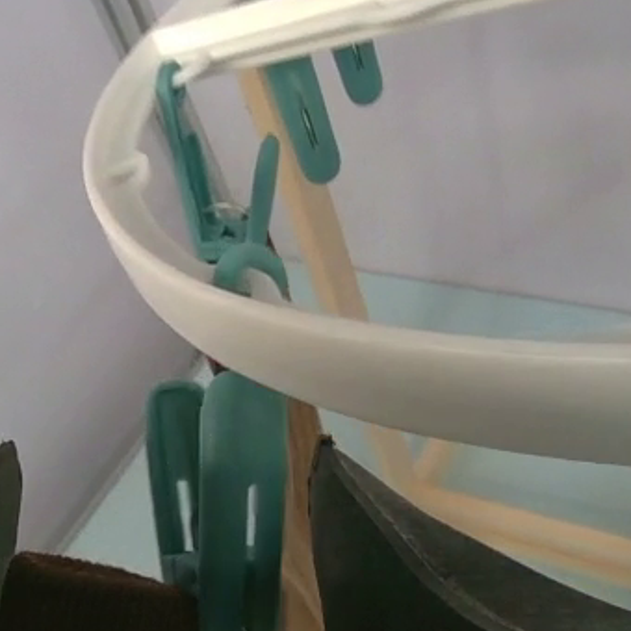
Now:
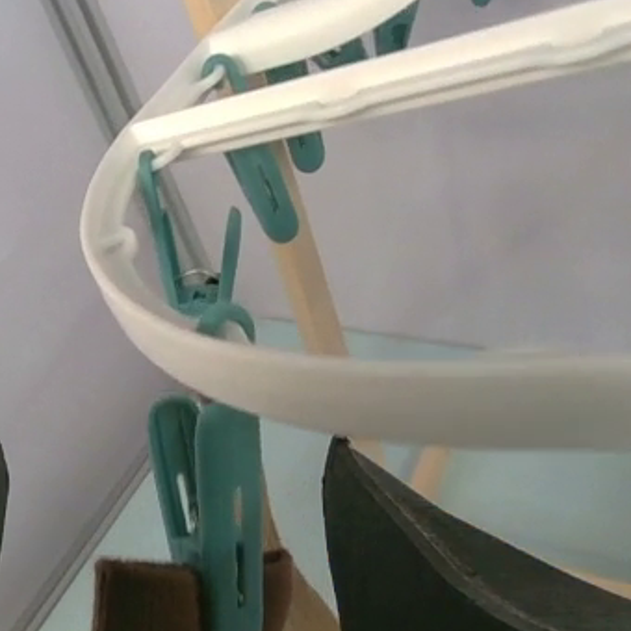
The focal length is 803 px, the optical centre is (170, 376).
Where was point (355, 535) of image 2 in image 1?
on the gripper
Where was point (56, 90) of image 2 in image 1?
[71, 17]
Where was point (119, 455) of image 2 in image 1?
[136, 400]
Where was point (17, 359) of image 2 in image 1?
[29, 300]
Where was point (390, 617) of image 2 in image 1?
on the gripper
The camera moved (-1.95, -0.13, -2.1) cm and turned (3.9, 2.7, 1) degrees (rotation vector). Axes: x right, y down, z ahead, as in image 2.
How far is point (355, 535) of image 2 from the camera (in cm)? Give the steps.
Match in image 1: it moves with the camera, so can't triangulate
Depth by eye ≈ 12.4 cm
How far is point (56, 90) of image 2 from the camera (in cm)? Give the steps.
Match in image 1: (71, 17)
Lens distortion: small
With the camera's turn undone = (71, 17) rotated by (-3.9, -2.7, -1) degrees = (30, 81)
Shift in x = 30 − 56 = -26 px
Pixels from centre = 30 − 170 = -140 px
Depth = (focal length × move right − pixels from centre × move ahead) / shift = (803 × (-1.95) − (-140) × (-2.1)) / (-26) = (-1565.85 − 294) / (-26) = -1859.85 / (-26) = 71.5 cm
